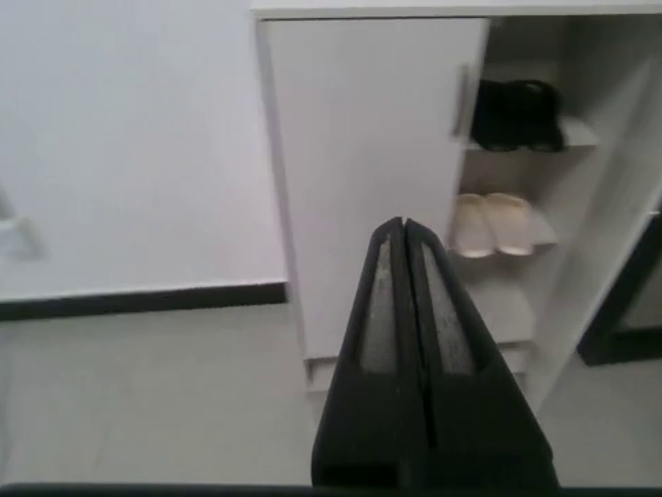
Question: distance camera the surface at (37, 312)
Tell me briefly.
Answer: The surface at (37, 312) is at a depth of 45.3 inches.

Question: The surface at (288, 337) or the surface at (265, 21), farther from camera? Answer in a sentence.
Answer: Between the surface at (288, 337) and the surface at (265, 21), the one lying at greater depth is the surface at (288, 337).

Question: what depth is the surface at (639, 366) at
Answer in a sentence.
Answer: The camera is separated from the surface at (639, 366) by 40.2 inches.

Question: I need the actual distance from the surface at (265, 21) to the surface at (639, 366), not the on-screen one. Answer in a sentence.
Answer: The real-world distance between the surface at (265, 21) and the surface at (639, 366) is approximately 43.5 inches.

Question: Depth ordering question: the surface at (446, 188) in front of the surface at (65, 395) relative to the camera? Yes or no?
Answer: Yes.

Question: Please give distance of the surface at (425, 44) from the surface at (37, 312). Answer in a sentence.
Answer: The estimated distance from the surface at (37, 312) to the surface at (425, 44) is 43.8 inches.

